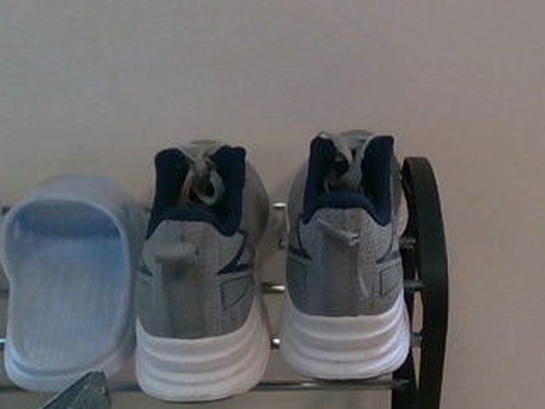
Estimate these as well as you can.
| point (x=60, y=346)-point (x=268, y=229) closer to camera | point (x=60, y=346) |
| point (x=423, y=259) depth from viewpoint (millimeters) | 432 |
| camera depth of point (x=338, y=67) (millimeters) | 559 |
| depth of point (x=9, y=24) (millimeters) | 561 |
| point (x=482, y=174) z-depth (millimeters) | 599 |
